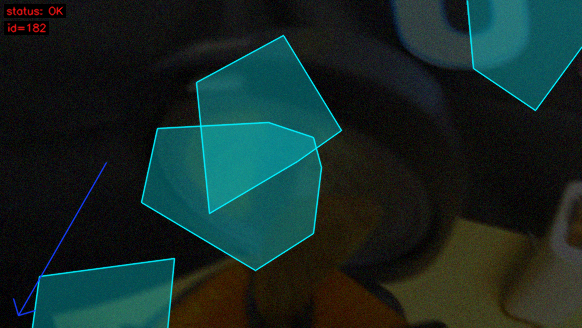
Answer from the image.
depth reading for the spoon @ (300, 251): 10 cm.
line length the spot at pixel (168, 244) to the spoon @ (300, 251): 115 cm.
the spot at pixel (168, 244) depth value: 109 cm.
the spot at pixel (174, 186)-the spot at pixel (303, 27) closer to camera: The spot at pixel (174, 186).
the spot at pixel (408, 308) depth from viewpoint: 38 cm.
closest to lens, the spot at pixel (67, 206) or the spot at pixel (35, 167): The spot at pixel (35, 167).
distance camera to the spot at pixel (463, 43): 49 cm.
